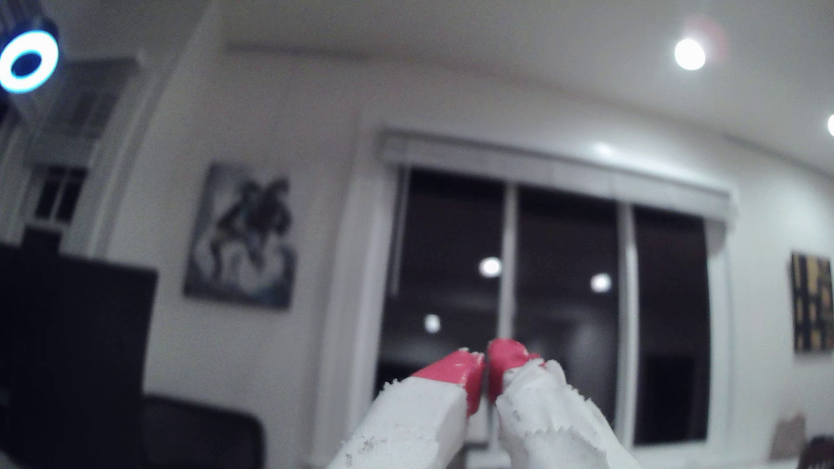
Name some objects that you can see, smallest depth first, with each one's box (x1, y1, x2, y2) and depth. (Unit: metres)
- black monitor: [0, 248, 157, 469], 0.539 m
- window: [33, 165, 87, 224], 1.112 m
- white window blind: [25, 59, 138, 168], 1.165 m
- black and white painting: [184, 163, 297, 308], 1.332 m
- recessed ceiling light: [424, 314, 441, 334], 1.374 m
- recessed ceiling light: [675, 38, 705, 70], 1.374 m
- window: [376, 169, 711, 446], 1.445 m
- recessed ceiling light: [479, 257, 502, 278], 1.448 m
- recessed ceiling light: [590, 273, 612, 293], 1.484 m
- yellow and black painting: [791, 252, 834, 352], 1.525 m
- window: [311, 129, 738, 469], 1.530 m
- white window blind: [381, 130, 736, 221], 1.539 m

